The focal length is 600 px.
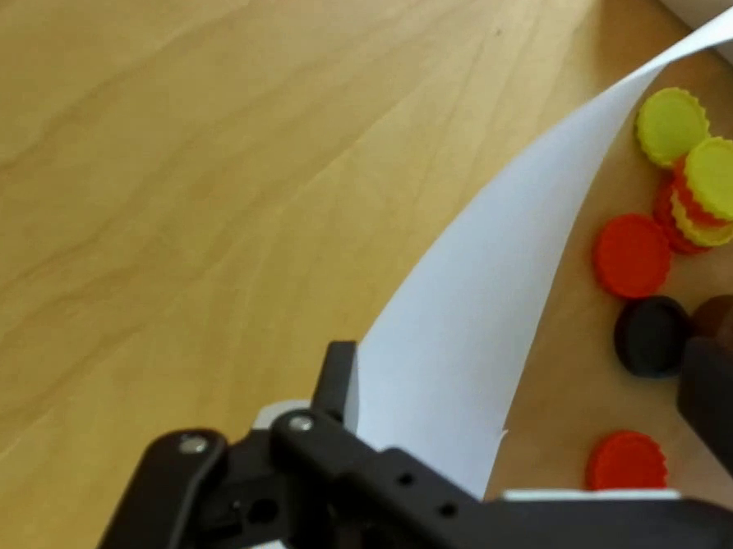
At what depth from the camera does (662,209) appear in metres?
0.221

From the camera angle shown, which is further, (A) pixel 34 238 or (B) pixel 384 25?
(B) pixel 384 25

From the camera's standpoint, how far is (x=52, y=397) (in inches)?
6.49

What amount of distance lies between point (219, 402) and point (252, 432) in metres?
0.060

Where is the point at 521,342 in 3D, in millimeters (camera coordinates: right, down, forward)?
(54, 24, 207)

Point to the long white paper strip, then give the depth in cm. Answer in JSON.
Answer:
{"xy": [472, 307], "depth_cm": 20.2}

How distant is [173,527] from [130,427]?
89mm

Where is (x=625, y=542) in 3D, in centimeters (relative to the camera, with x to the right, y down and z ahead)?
(3.7, 3.9, 8.3)

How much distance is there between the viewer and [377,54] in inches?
7.75

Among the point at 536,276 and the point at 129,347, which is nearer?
the point at 129,347

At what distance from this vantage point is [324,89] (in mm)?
191

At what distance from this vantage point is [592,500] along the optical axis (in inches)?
3.65

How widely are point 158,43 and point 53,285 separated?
0.074m

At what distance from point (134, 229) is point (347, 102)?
2.94 inches

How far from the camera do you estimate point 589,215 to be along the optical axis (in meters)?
0.218

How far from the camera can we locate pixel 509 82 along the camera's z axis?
0.690ft

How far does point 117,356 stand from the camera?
170mm
